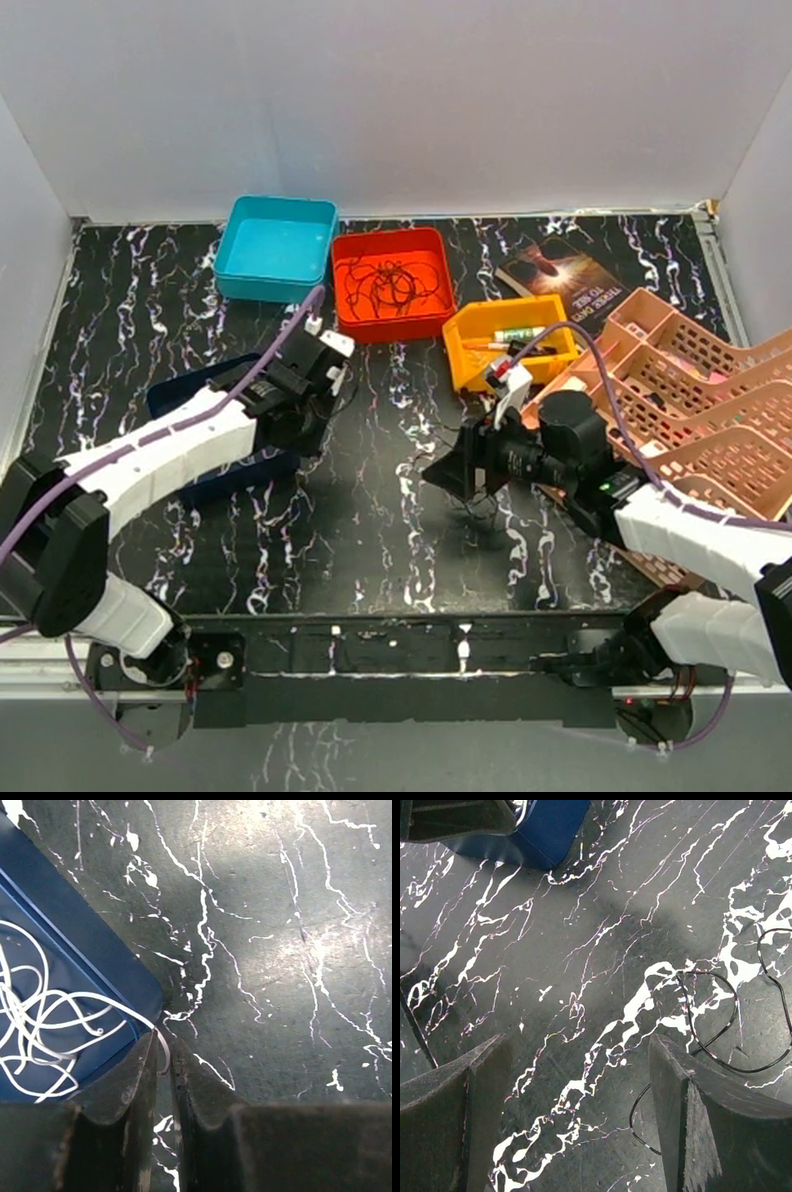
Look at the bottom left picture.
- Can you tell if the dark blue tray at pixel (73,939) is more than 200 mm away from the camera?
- no
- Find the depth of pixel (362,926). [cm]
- I'd say 19.4 cm.
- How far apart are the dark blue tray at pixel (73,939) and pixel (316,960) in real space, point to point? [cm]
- It's about 13.0 cm.
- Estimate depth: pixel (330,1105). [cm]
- Roughly 3.5 cm from the viewpoint.
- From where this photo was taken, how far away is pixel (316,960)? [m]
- Looks like 0.201 m.
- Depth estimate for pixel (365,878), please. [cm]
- 18.6 cm, roughly.
